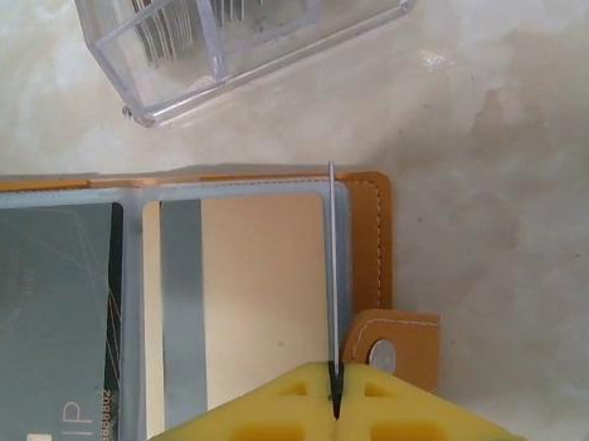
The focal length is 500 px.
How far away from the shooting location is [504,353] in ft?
0.43

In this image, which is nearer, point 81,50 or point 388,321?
point 388,321

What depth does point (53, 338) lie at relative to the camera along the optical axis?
16.1 centimetres

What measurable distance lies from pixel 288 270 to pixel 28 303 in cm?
8.7

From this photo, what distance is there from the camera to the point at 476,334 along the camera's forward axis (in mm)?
134

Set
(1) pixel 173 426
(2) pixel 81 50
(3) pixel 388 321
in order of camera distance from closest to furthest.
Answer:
(3) pixel 388 321 < (1) pixel 173 426 < (2) pixel 81 50

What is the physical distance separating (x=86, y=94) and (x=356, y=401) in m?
0.15

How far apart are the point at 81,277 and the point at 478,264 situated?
0.12 meters

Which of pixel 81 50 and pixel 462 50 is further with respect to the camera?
pixel 81 50

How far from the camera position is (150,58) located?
16.1cm

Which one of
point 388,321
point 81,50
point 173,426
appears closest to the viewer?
point 388,321

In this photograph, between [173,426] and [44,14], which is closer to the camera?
[173,426]

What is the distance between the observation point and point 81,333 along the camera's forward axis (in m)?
0.16

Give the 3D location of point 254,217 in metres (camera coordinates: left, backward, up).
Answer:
(0.011, -0.144, 0.001)

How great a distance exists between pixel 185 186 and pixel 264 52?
5.0cm

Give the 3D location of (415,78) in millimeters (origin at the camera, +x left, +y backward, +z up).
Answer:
(-36, -143, 42)

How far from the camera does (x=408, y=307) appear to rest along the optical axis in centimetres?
14.0

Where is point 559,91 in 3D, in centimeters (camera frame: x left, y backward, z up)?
(-7.4, -13.1, 3.6)

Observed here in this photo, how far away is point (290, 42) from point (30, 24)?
0.10 metres

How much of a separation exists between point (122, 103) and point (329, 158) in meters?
0.08

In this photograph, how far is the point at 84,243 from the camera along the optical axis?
161 millimetres

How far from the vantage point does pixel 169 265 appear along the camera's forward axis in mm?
149

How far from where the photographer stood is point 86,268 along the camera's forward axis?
0.16 meters
